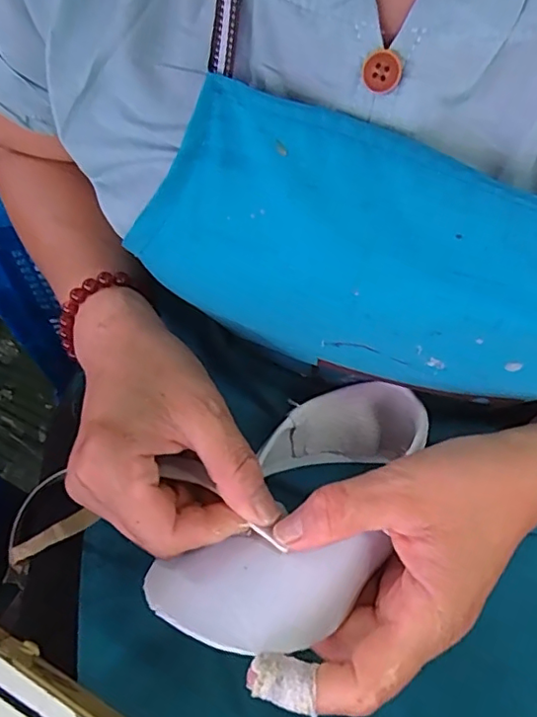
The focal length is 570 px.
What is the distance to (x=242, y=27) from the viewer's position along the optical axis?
0.194 metres

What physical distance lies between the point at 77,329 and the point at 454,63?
20.9cm

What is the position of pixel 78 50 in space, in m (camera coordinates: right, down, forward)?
(-0.070, -0.114, 0.210)

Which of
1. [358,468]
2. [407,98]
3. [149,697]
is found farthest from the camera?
[149,697]

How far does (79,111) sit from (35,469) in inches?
36.08

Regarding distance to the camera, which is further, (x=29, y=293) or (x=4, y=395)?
(x=4, y=395)

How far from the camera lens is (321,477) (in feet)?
1.114

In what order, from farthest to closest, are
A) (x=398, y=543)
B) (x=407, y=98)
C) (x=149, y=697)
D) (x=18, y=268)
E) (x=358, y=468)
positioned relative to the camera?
(x=18, y=268), (x=149, y=697), (x=358, y=468), (x=398, y=543), (x=407, y=98)

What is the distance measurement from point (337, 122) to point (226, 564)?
7.05 inches

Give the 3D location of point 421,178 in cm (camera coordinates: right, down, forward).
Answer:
(4.9, -5.8, 18.4)

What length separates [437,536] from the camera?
0.217 meters

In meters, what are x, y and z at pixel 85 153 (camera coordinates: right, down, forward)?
(-0.077, -0.087, 0.239)

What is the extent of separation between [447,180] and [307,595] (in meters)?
0.167

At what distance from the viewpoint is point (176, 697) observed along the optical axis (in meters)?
0.396

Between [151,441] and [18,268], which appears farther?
[18,268]

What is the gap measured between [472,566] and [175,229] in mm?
181

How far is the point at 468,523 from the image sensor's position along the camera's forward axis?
0.218m

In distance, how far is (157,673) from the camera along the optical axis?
397mm

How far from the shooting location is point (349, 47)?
7.26 inches

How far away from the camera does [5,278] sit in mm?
704

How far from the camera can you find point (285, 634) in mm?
224

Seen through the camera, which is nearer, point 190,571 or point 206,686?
point 190,571

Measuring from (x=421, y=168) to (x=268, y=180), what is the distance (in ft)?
0.192
